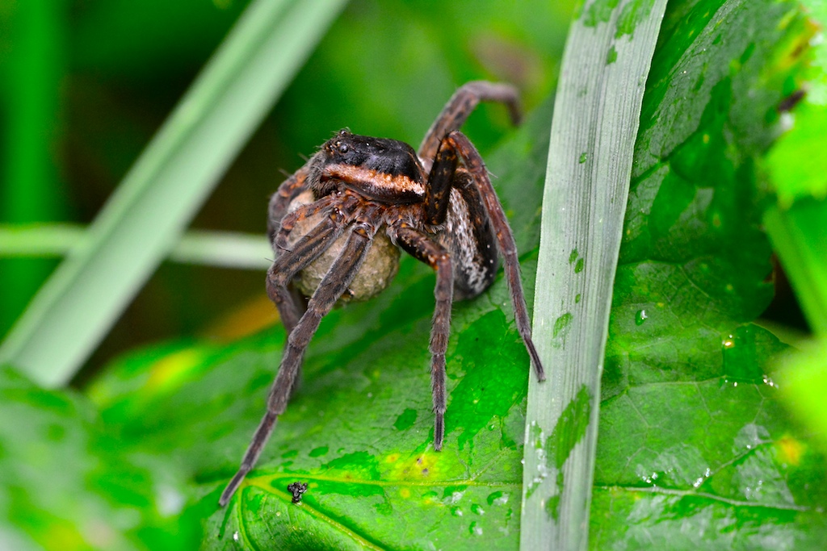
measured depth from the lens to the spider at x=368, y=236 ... 3.0 in
